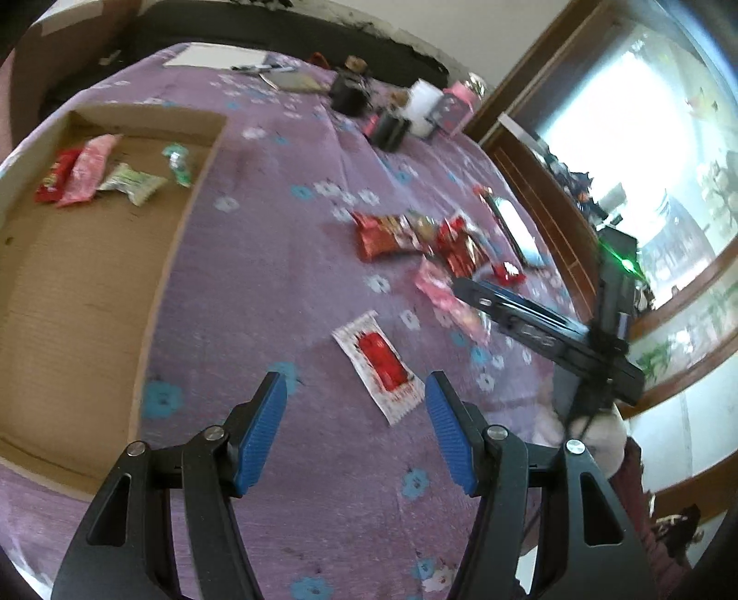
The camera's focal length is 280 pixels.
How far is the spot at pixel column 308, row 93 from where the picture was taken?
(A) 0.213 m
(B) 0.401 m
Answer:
(B) 0.401 m
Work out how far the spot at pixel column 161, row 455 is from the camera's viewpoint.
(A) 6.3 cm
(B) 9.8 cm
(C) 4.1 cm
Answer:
(A) 6.3 cm
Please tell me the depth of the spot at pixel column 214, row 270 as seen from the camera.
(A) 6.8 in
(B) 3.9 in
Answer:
(A) 6.8 in
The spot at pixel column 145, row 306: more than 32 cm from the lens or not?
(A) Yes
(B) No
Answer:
(B) No
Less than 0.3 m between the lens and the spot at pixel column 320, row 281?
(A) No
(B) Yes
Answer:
(B) Yes
